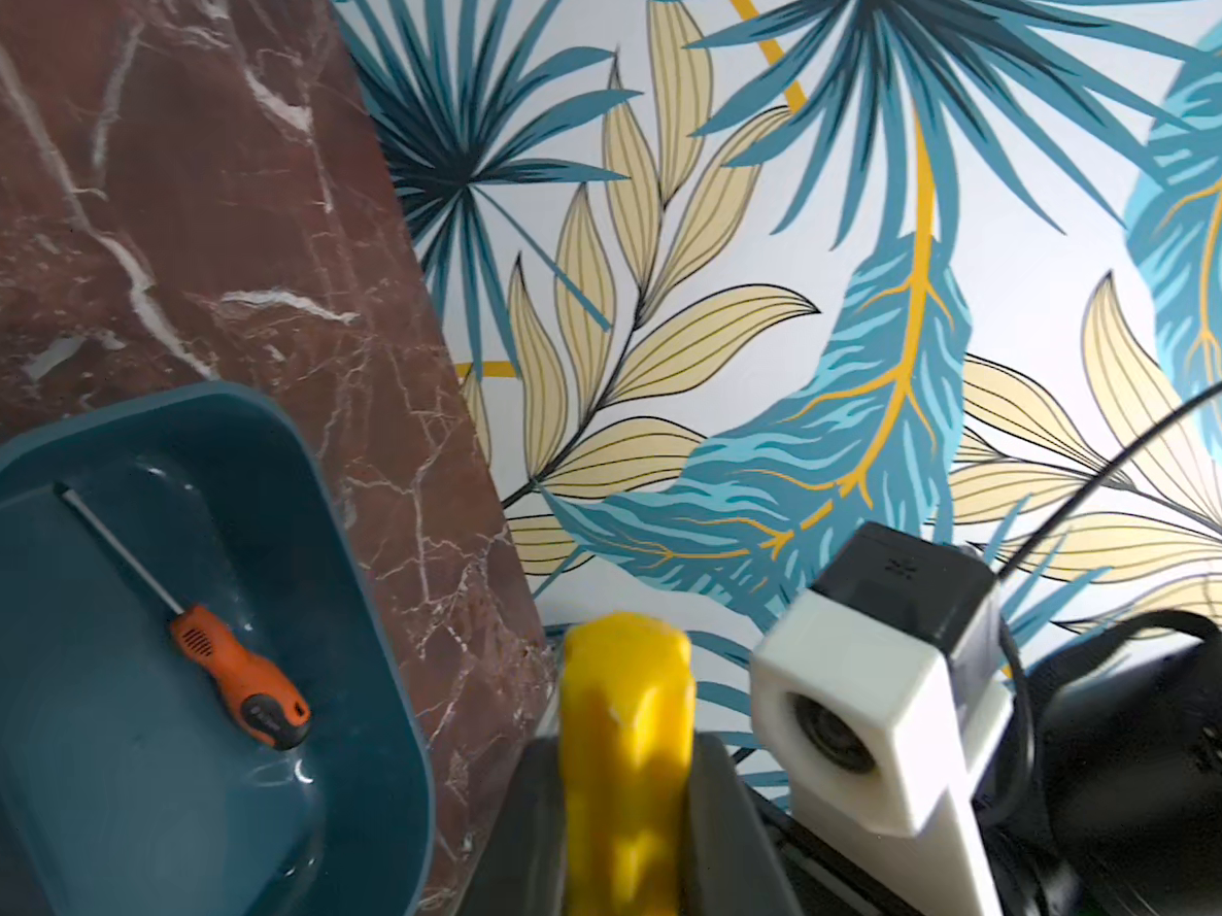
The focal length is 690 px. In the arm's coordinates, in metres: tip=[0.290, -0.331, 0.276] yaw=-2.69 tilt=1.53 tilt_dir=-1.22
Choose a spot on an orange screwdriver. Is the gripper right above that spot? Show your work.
Orange screwdriver: at (261, 697)
Spot straight below the gripper: left of the image
Error right in the image ~ 0.123 m
Error up in the image ~ 0.139 m
Image right, in the arm's axes = (cos(yaw), sin(yaw)) = (cos(-2.69), sin(-2.69)) = (-0.900, -0.436)
Image up, in the arm's axes = (-sin(yaw), cos(yaw)) = (0.436, -0.900)
Move = error right * image right + error up * image up = 0.123 * (-0.900, -0.436) + 0.139 * (0.436, -0.900) = (-0.050, -0.179) m
New position = tip + move = (0.290, -0.331) + (-0.050, -0.179) = (0.240, -0.510) m
Length of the move = sqrt((-0.050)**2 + (-0.179)**2) = 0.186 m
Lined up (within 0.02 m)? 0.186 >= 0.02, so no
